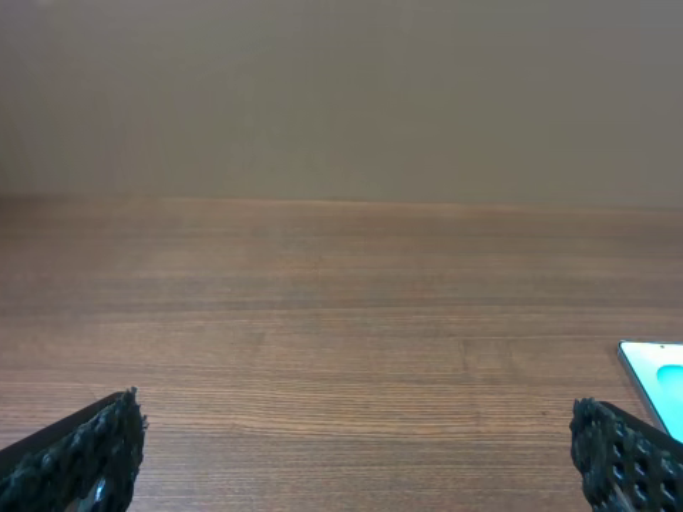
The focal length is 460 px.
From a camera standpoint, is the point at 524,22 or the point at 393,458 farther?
the point at 524,22

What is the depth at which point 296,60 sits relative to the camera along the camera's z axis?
55.3cm

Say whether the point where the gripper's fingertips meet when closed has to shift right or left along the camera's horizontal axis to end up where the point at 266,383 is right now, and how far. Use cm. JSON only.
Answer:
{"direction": "left", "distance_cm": 5.9}

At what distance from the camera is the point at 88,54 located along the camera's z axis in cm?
56.9

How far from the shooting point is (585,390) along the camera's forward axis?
0.328 meters

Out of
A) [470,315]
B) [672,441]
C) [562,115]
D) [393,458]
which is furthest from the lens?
[562,115]

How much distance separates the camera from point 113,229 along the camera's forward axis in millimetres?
569

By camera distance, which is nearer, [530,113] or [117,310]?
[117,310]

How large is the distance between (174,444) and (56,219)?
16.78 inches

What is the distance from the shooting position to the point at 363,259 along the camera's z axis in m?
0.500

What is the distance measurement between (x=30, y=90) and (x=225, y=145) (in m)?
0.247

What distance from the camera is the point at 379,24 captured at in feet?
1.726

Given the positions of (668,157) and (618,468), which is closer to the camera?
(618,468)

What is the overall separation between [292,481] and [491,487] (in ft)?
0.385

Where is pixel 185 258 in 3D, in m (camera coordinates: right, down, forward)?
(-0.168, 0.002, 0.509)

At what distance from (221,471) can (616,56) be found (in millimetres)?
592

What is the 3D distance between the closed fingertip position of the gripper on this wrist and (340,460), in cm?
21.1

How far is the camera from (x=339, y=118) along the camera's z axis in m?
0.585

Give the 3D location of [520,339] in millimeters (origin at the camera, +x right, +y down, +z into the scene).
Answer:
(151, 70, 381)

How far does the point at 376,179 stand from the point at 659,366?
39.4cm

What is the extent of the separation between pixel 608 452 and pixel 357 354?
0.949ft

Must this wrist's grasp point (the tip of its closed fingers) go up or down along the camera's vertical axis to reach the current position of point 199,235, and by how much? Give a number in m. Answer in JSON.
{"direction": "up", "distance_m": 0.058}

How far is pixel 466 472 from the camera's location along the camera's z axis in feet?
0.897

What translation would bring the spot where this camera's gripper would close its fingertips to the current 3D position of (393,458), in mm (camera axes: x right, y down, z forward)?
(28, 92, 189)

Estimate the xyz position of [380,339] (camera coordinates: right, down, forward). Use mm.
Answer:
(33, 70, 385)

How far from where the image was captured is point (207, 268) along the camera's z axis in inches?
19.29

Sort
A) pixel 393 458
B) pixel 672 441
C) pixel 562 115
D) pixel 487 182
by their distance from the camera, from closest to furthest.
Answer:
pixel 672 441
pixel 393 458
pixel 562 115
pixel 487 182
